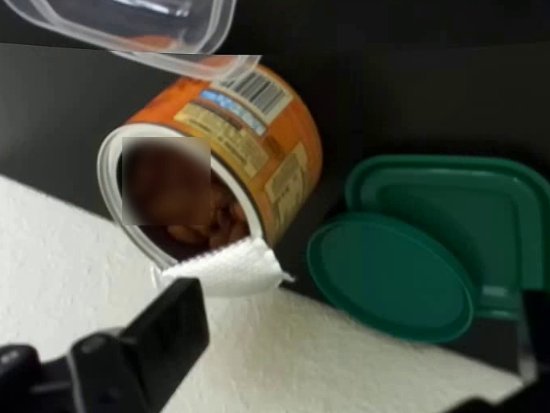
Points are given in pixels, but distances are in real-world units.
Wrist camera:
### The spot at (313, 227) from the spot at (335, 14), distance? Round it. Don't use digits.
Four inches.

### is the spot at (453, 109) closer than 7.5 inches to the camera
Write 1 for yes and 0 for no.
0

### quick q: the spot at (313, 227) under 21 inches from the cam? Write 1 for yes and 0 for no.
1

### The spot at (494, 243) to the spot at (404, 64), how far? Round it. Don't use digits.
Four inches.

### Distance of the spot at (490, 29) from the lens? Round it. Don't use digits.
Nine inches.

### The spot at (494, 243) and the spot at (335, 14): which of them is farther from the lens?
The spot at (494, 243).

